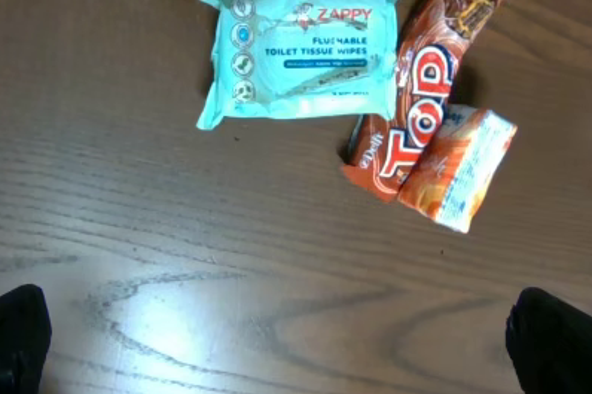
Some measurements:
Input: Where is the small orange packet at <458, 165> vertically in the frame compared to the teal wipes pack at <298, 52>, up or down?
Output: down
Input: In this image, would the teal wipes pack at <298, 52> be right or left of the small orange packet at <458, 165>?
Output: left
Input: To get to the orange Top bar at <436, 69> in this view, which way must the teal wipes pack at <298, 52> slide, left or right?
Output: right
